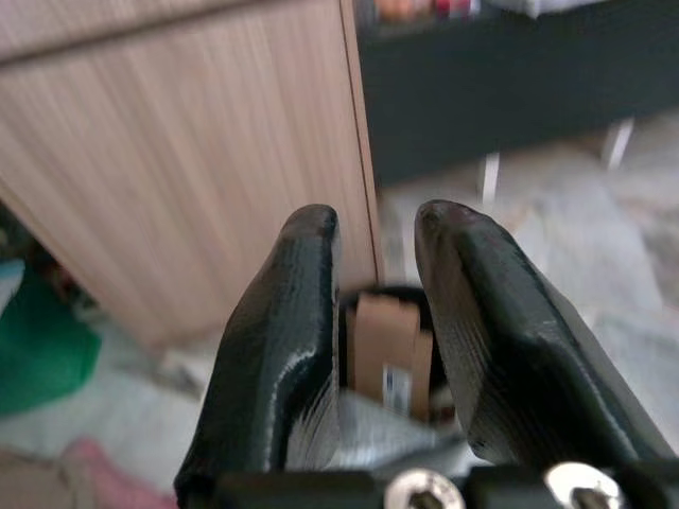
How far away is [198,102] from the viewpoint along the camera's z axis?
608 millimetres

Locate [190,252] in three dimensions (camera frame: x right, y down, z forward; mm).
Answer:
(-273, 5, 790)

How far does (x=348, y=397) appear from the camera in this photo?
619 millimetres

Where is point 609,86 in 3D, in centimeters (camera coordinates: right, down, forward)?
(58.8, -35.7, 94.0)

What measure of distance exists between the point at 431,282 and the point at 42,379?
1.088 metres

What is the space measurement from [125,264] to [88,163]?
0.208 meters

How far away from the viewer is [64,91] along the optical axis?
0.555 metres

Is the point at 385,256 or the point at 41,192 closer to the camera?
the point at 41,192

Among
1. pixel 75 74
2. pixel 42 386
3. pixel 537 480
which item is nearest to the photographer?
pixel 537 480

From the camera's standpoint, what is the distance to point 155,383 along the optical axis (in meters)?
0.975

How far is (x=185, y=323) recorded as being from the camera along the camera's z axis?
91.1 centimetres

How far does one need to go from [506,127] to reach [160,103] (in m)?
0.715

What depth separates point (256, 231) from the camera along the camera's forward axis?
2.601 feet

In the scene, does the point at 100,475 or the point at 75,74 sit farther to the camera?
the point at 100,475

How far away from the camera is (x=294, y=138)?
0.683 meters

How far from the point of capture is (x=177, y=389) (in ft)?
3.122

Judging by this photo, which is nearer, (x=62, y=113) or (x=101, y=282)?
(x=62, y=113)

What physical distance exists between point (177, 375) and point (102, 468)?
243 mm

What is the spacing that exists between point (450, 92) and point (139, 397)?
0.932 m

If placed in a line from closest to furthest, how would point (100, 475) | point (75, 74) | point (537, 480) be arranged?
point (537, 480) < point (75, 74) < point (100, 475)

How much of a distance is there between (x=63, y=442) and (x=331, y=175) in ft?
2.592

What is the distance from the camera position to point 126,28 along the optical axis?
52.4cm

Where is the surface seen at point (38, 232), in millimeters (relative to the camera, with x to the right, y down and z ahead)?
(-478, -28, 685)
